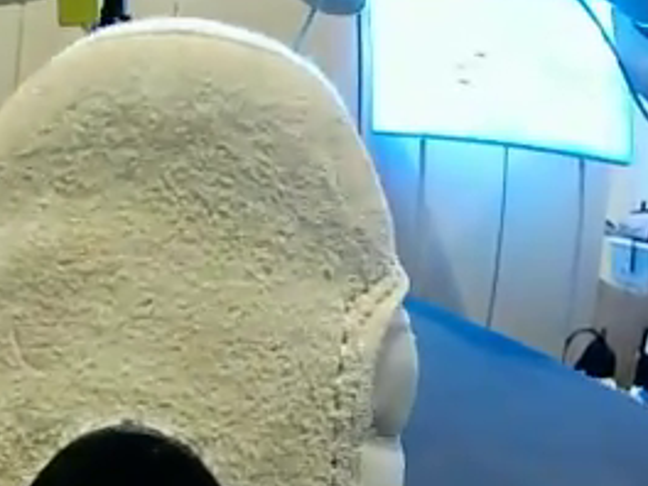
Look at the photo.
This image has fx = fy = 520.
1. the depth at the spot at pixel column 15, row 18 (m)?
2.051 m
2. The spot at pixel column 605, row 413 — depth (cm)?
30.5 cm
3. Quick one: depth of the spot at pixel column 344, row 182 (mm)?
55 mm
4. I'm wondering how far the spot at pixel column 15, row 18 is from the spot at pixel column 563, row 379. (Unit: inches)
103.7 in
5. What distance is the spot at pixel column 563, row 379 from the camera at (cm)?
37.5 cm
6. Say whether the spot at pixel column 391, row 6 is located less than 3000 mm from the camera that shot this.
yes
